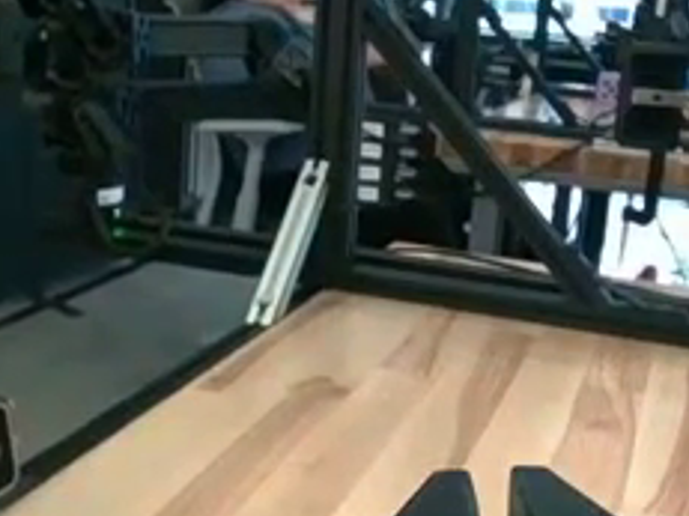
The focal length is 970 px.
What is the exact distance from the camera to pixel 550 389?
2.092 feet

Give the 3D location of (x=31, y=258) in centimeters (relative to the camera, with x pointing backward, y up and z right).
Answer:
(-330.0, -0.8, -102.3)

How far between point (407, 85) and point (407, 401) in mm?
271

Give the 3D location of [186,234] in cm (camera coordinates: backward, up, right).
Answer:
(-90.5, 2.0, -14.2)

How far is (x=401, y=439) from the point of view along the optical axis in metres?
0.549

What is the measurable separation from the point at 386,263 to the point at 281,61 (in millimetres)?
238

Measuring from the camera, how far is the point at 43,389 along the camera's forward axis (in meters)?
2.698

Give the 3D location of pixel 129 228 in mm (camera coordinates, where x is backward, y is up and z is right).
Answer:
(-914, 25, -194)

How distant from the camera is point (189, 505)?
1.541 ft

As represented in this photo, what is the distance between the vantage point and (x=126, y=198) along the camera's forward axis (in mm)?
937

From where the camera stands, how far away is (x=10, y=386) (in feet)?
8.895

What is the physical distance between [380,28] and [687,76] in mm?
259

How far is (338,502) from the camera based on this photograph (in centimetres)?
47.6

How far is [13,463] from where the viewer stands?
0.457 metres

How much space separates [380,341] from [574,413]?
0.167 meters

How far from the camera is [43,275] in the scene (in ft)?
11.065

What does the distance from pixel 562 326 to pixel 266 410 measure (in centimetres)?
28.8
